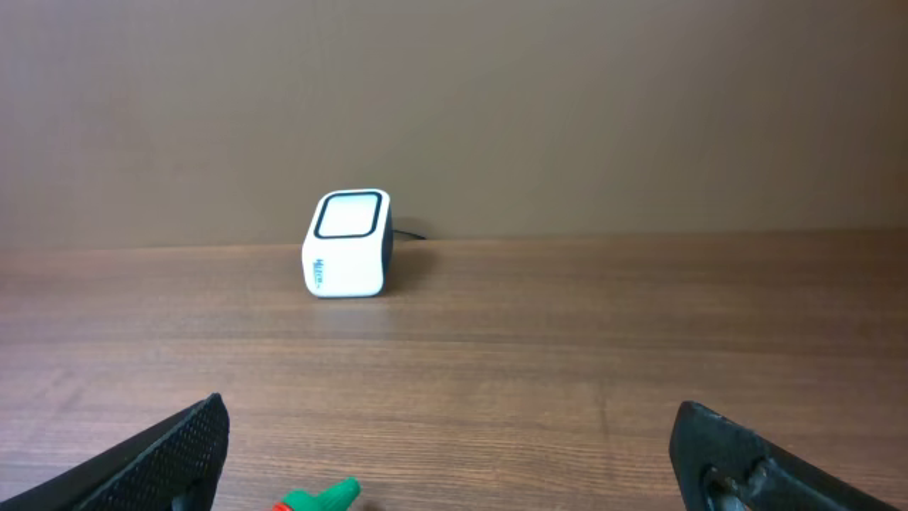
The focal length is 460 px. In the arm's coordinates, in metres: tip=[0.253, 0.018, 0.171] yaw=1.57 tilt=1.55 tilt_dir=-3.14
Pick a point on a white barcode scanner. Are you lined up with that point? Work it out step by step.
White barcode scanner: at (348, 243)
Going straight down, the gripper lands: below the picture
Gap right in the picture ≈ -0.121 m
Gap up in the picture ≈ 0.383 m
Picture right, in the arm's axes = (cos(yaw), sin(yaw)) = (cos(1.57), sin(1.57)) = (0.001, 1.000)
Picture up, in the arm's axes = (-sin(yaw), cos(yaw)) = (-1.000, 0.001)
Move = gap right × picture right + gap up × picture up = -0.121 × (0.001, 1.000) + 0.383 × (-1.000, 0.001) = (-0.383, -0.121) m
Target = tip + move = (0.253, 0.018) + (-0.383, -0.121) = (-0.130, -0.103) m
Distance to move = √((-0.383)² + (-0.121)²) = 0.402 m
Lined up (within 0.02 m)? 0.402 ≥ 0.02, so no
